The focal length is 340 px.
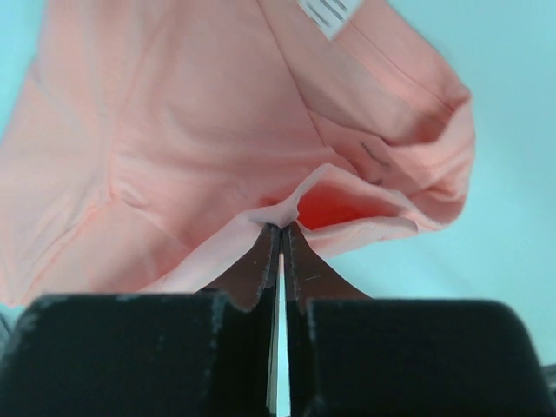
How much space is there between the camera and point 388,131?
7.68 inches

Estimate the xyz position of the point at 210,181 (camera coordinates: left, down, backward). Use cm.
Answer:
(5.2, -2.2, -24.9)

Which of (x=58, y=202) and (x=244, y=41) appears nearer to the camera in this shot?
(x=244, y=41)

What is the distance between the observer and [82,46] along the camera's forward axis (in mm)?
212

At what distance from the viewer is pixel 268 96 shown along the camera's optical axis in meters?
0.209

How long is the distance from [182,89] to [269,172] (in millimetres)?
78

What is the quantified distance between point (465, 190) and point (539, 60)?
0.250 ft

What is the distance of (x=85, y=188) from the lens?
28.9 cm

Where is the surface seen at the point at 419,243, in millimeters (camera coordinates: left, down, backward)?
(-98, 23, -242)

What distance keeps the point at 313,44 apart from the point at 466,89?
0.083 meters

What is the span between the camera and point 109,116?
24.4cm

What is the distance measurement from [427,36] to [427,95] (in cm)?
2.8

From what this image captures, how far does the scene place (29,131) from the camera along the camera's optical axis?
10.34 inches

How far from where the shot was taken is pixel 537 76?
0.168 m

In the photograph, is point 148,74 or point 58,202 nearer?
point 148,74

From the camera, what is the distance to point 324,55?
0.184 meters

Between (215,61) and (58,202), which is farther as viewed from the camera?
(58,202)

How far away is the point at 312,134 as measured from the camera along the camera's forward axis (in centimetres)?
21.4

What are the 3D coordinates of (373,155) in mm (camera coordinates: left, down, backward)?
(-55, -34, -205)

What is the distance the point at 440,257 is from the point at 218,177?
0.557 ft

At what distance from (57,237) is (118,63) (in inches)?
7.83
